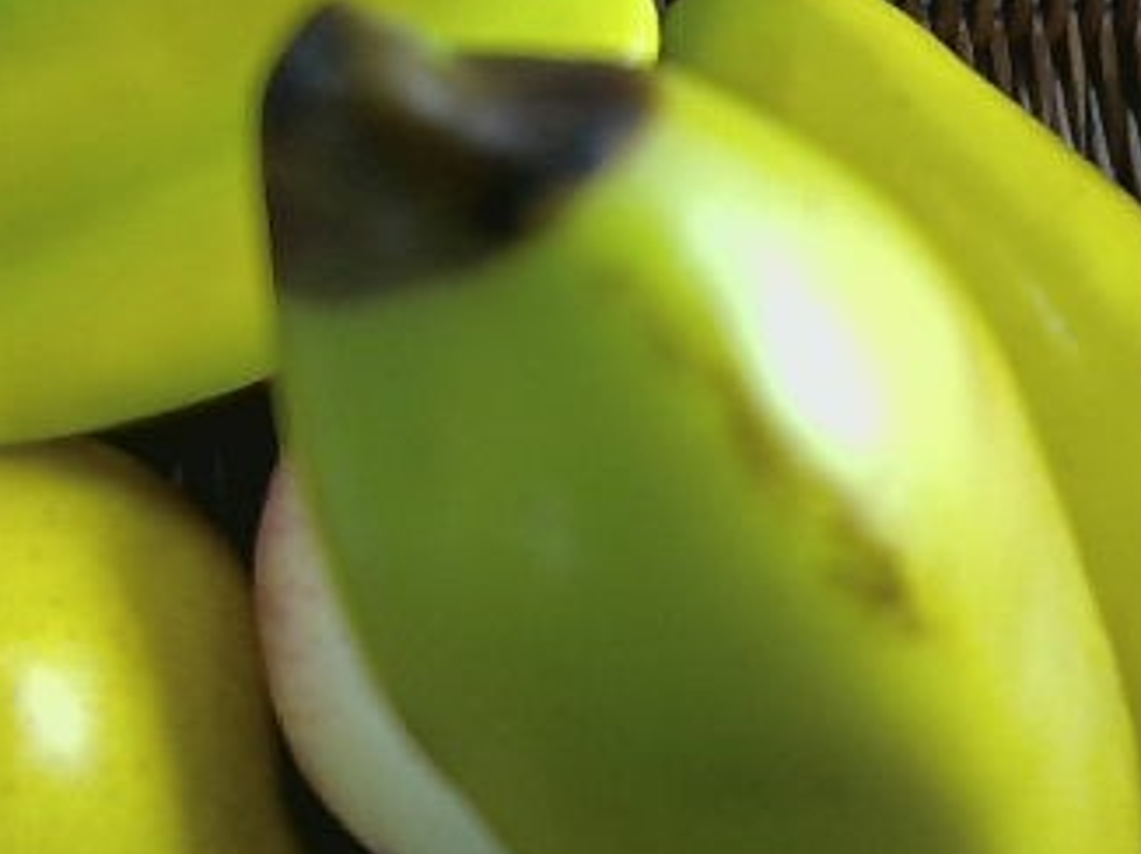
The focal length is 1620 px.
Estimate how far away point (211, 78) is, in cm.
15.9
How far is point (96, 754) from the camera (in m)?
0.155
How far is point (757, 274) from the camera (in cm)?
11.5
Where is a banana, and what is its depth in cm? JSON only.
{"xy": [663, 439], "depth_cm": 11.1}
